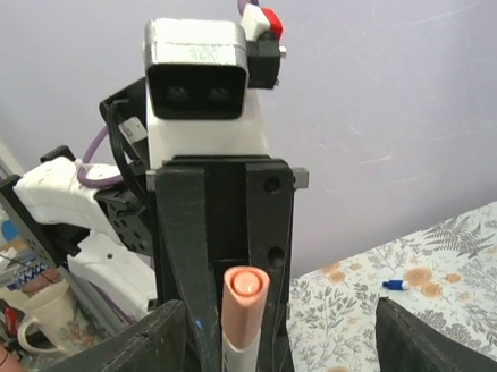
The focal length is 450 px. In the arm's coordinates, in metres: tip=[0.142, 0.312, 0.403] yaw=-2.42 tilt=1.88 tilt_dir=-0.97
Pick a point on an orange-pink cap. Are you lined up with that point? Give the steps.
Orange-pink cap: at (245, 282)
Going straight down, the gripper lands: below the image
Gap right in the image ~ -0.001 m
Gap up in the image ~ -0.018 m, ignoring height (the point only appears above the landing spot because of the viewpoint)
Image right, in the arm's axes = (cos(yaw), sin(yaw)) = (cos(-2.42), sin(-2.42)) = (-0.751, -0.661)
Image up, in the arm's axes = (-sin(yaw), cos(yaw)) = (0.661, -0.751)
Move = gap right * image right + gap up * image up = -0.001 * (-0.751, -0.661) + (-0.018) * (0.661, -0.751) = (-0.011, 0.014) m
Target = tip + move = (0.142, 0.312) + (-0.011, 0.014) = (0.131, 0.326) m
Distance to move = sqrt((-0.011)**2 + 0.014**2) = 0.018 m
Lined up (within 0.02 m)? 0.018 < 0.02, so yes
